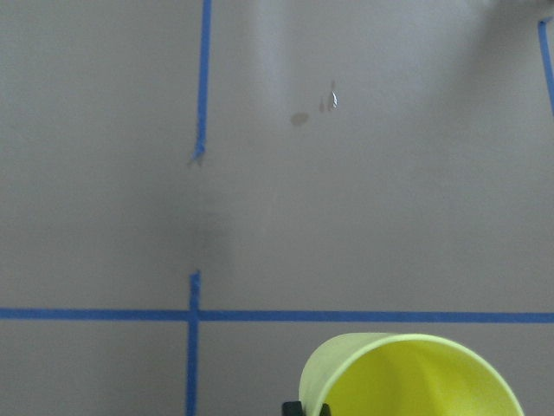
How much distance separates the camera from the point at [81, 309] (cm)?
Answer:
34.8 cm
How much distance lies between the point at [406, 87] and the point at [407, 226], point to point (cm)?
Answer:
15.0 cm
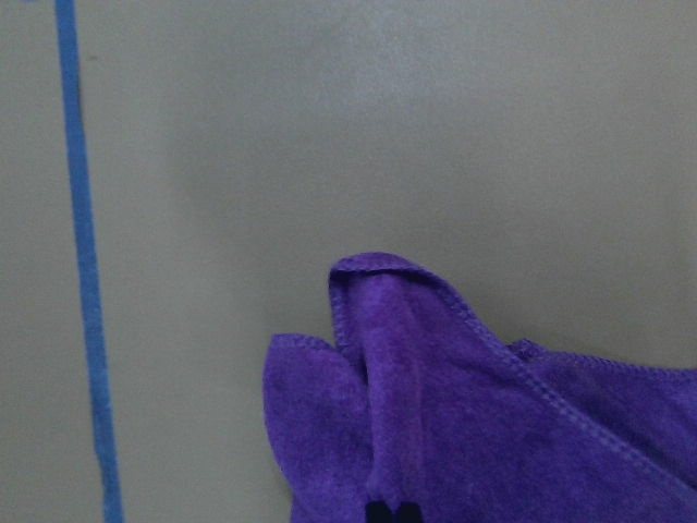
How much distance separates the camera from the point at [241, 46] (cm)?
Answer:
23.4 cm
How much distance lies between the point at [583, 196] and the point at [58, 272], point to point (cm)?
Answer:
24.4 cm
